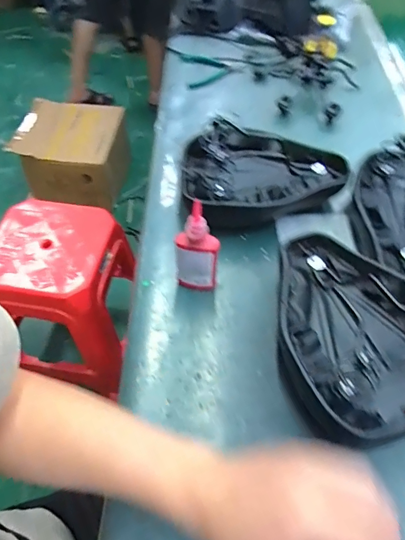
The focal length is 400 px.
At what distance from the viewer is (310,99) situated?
2.861ft

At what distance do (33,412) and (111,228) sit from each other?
0.697 meters

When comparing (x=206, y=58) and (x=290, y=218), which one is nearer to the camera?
(x=290, y=218)

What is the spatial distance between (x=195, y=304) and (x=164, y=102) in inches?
20.54

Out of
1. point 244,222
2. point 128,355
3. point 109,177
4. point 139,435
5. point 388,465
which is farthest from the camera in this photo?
point 109,177

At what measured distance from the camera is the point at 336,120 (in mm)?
826

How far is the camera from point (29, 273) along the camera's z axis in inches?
36.03

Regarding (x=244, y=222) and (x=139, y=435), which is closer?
(x=139, y=435)

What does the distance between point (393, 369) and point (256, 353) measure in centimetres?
15.8

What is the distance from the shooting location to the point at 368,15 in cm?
113.1

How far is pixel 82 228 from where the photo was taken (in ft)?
3.291

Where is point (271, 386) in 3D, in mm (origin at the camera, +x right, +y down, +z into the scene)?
(84, 142, 490)

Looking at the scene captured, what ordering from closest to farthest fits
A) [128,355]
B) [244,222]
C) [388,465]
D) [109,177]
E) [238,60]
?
[388,465], [128,355], [244,222], [238,60], [109,177]

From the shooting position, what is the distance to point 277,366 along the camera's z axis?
50.7 cm

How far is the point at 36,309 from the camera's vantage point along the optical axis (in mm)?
918

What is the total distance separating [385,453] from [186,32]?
3.545ft

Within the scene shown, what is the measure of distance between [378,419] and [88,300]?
66.5 cm

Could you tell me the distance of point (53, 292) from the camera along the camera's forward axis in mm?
902

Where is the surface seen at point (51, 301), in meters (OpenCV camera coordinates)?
(-0.340, 0.071, 0.895)

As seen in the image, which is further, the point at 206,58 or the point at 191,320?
the point at 206,58

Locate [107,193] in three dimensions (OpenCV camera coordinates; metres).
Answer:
(-0.388, -0.309, 1.642)

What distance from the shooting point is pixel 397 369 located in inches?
17.59

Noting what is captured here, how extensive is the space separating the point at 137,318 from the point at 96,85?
2205 mm
